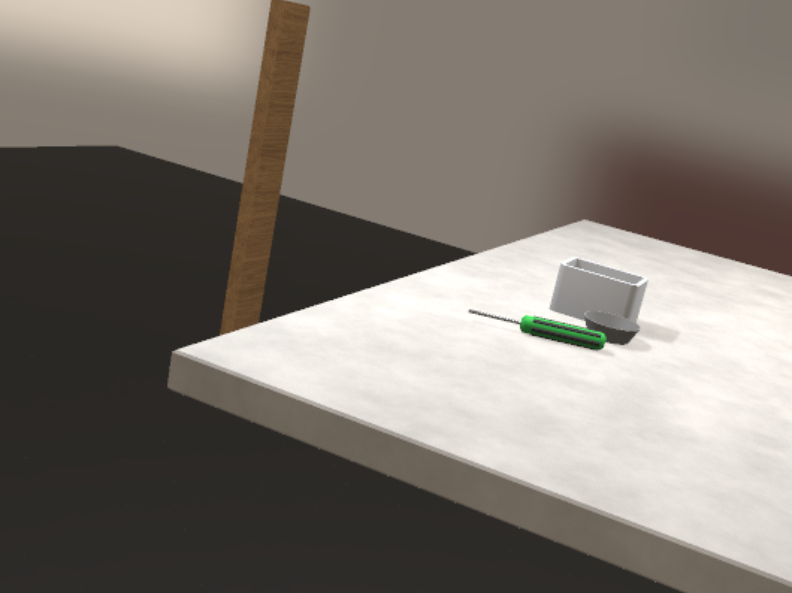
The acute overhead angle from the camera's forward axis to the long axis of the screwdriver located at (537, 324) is 84 degrees.
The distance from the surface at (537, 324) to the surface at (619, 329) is 9 centimetres.
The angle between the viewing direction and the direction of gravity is 75 degrees.
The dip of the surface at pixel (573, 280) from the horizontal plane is 90 degrees.
